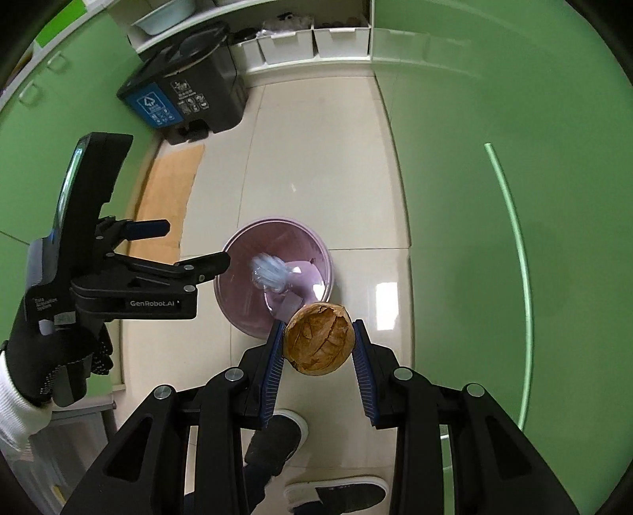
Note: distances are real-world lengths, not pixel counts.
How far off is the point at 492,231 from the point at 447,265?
13.4 cm

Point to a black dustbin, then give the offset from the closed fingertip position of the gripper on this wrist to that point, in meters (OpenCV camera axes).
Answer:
(186, 91), offset (-0.424, -0.605, 0.410)

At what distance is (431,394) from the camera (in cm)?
6.2

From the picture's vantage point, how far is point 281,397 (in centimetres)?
54.0

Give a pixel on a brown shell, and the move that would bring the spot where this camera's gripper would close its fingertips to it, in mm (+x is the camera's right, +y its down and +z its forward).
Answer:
(320, 344), offset (0, -1, -17)

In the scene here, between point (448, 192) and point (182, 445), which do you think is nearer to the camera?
point (182, 445)

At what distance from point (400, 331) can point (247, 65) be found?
110.8cm

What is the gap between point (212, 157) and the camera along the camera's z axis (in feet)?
2.41

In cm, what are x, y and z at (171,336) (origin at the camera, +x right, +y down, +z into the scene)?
(-43.3, 20.1, 60.6)

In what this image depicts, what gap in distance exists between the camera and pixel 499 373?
0.562ft

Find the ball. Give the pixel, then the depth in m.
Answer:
[269,273], 0.520 m

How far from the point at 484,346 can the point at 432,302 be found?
190mm

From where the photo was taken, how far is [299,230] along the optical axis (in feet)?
1.41

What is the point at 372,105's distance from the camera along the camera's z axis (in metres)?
0.71

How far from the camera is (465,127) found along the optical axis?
21.7cm

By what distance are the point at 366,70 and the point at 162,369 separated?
131.6 centimetres

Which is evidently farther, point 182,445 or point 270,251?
point 270,251

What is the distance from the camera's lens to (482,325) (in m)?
0.22

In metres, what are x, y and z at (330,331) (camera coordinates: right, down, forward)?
(0.006, 0.030, 0.114)
